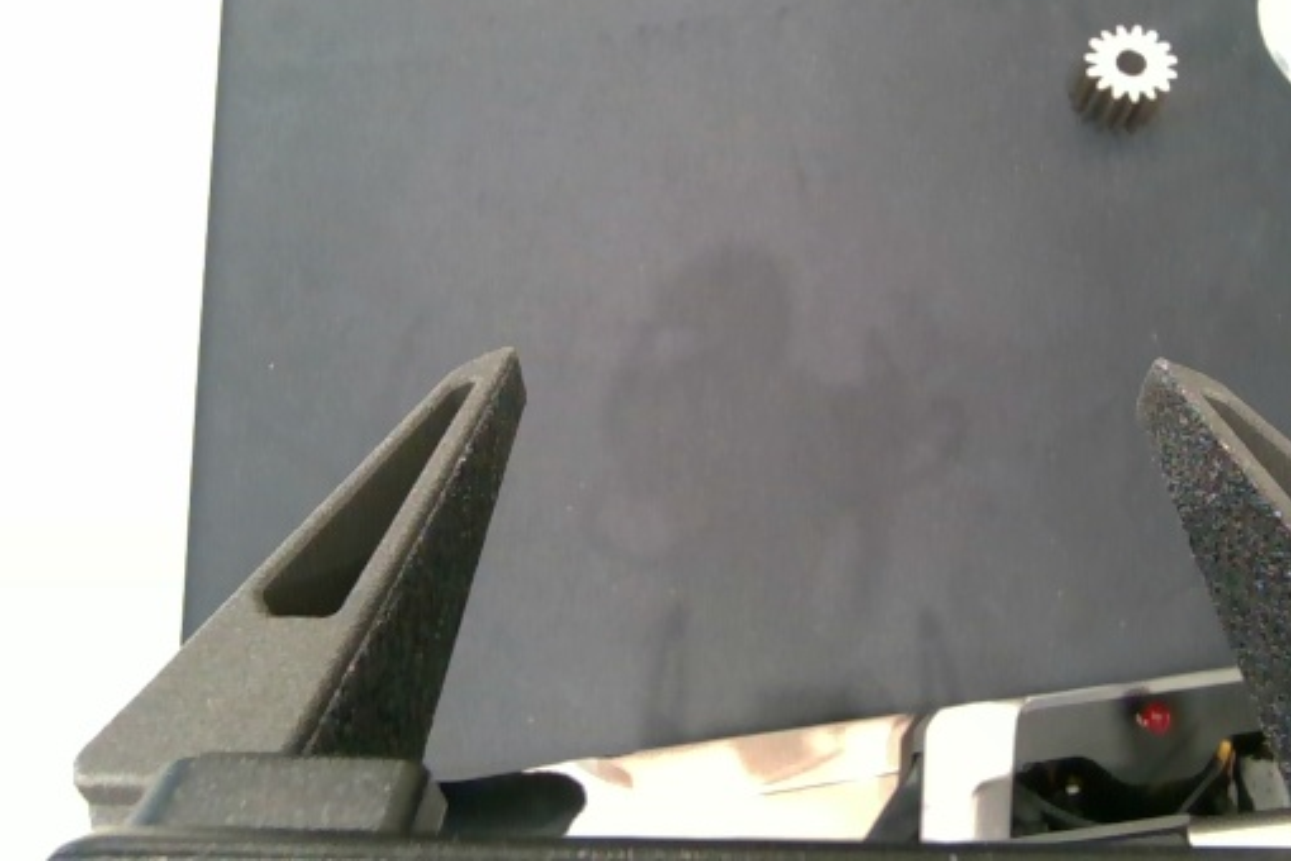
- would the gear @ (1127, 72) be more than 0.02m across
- yes
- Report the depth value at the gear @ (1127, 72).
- approx. 0.395m
